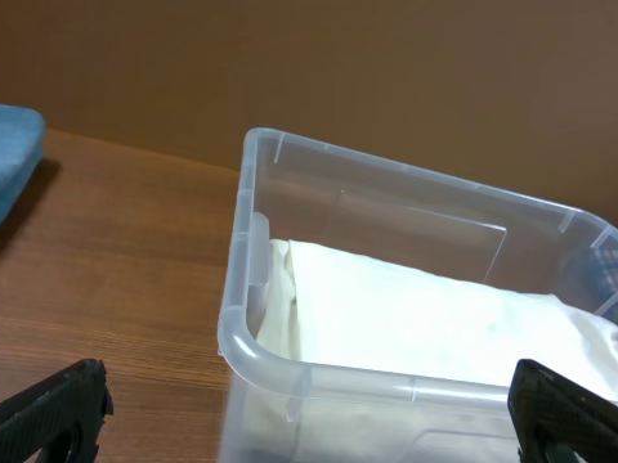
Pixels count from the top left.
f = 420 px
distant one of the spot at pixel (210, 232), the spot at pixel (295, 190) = The spot at pixel (210, 232).
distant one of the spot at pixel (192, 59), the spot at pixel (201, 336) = The spot at pixel (192, 59).
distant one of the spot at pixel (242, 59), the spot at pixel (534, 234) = The spot at pixel (242, 59).
